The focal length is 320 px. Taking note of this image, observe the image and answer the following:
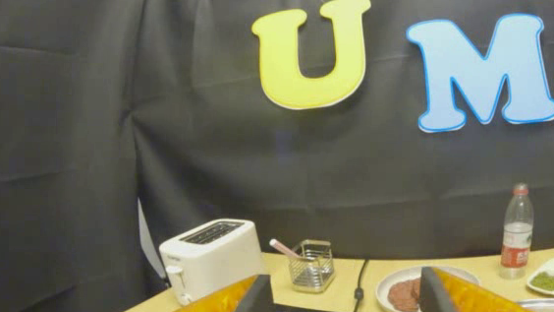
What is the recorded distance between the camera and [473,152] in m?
0.647

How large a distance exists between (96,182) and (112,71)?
43.5 centimetres

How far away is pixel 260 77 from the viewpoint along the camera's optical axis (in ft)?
2.804

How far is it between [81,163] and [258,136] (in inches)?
23.52

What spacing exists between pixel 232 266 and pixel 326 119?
46.4 cm

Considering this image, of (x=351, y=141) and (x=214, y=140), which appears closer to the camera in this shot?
(x=351, y=141)

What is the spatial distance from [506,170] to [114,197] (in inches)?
45.62

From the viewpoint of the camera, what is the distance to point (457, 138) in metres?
0.662

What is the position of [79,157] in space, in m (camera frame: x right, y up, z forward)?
(-0.647, -0.017, 0.868)

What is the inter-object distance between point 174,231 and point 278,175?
47.2 cm

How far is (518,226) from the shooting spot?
1.554 ft

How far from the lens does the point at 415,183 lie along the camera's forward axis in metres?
0.714

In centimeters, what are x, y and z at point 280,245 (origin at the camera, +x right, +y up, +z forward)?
(0.2, -21.6, 64.6)

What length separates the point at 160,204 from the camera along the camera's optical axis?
1038 millimetres

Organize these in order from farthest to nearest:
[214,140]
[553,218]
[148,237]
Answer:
[148,237] > [214,140] > [553,218]

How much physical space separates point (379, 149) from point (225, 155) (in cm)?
44.2

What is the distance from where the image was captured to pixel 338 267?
29.81 inches

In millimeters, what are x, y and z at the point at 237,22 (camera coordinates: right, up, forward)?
(-139, 461, 886)

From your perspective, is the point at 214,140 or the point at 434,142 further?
the point at 214,140

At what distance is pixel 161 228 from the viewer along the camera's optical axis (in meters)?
1.053

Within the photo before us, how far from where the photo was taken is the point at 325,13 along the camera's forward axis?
0.766 meters

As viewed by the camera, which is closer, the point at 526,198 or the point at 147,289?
the point at 526,198

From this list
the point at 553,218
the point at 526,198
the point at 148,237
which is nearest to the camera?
the point at 526,198
